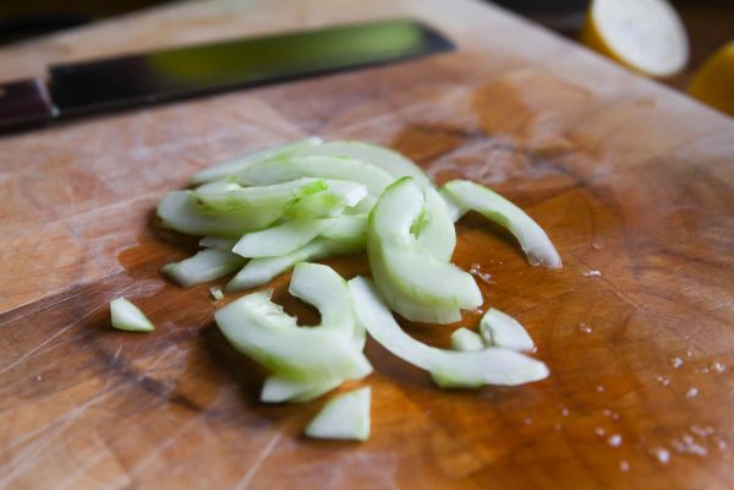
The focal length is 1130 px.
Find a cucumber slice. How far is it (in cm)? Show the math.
Position in the image: (439, 358)
Edges: (356, 309), (537, 380)
Span in pixels = sqrt((537 - 356)^2 + (380 - 309)^2) = 194 px
Physical span: about 4.5 cm
Distance = focal length * physical span / span in pixels = 1130 * 4.5 / 194 = 26.2 cm
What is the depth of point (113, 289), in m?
0.289
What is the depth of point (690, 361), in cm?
27.0
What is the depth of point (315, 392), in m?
0.257
